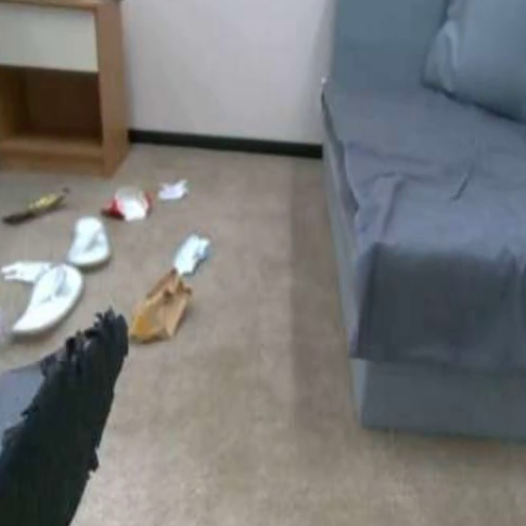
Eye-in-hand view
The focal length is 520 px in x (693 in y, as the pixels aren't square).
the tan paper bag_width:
90 mm.
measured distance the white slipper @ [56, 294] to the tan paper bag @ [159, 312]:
259 mm.
